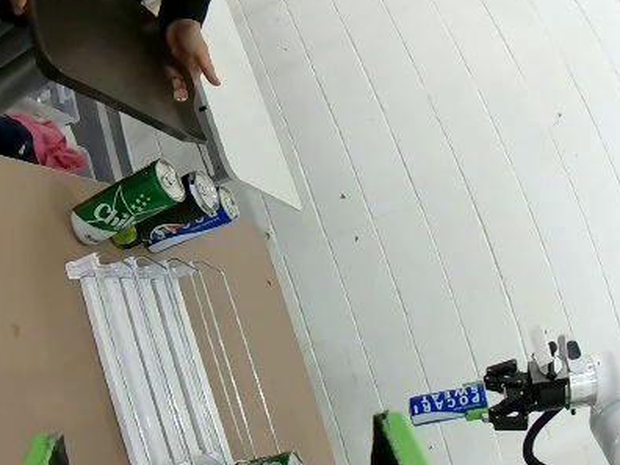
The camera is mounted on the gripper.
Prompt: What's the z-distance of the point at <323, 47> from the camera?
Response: 229.6 centimetres from the camera.

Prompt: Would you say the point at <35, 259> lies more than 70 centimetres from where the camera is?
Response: no

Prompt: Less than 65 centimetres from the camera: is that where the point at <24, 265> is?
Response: yes

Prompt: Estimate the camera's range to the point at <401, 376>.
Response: The depth is 206.6 centimetres.

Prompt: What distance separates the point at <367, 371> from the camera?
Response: Approximately 209.8 centimetres.

